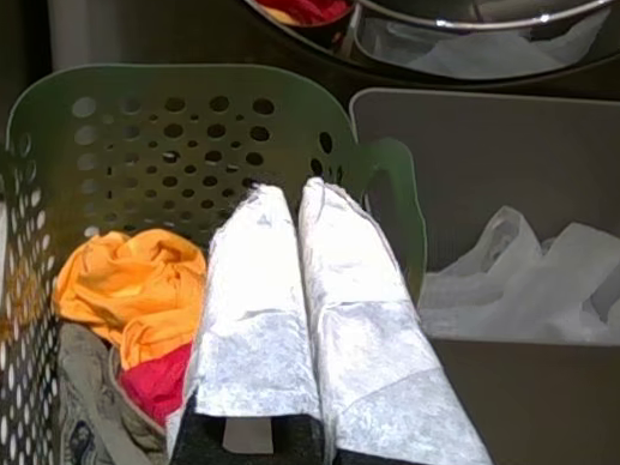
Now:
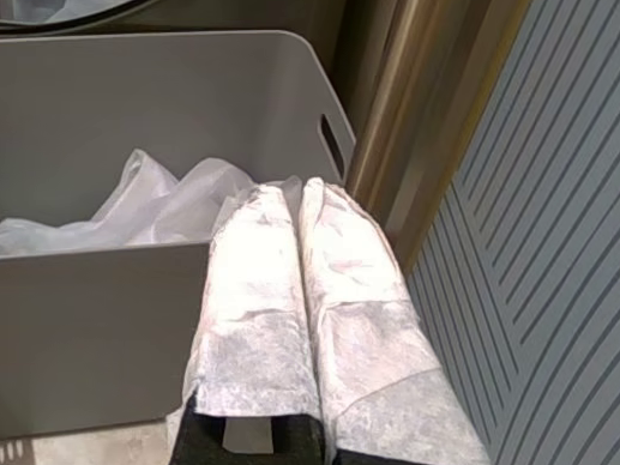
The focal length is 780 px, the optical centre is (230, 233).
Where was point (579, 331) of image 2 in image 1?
out of view
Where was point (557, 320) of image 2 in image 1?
out of view
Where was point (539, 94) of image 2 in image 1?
out of view
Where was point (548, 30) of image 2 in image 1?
out of view
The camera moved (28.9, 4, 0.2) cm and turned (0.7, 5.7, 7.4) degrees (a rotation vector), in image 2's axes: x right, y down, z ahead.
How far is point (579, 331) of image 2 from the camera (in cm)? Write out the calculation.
In image 1: out of view, so can't triangulate
Estimated depth ≈ 30.8 cm
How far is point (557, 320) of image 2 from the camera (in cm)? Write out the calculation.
In image 1: out of view, so can't triangulate
Estimated depth ≈ 32.2 cm
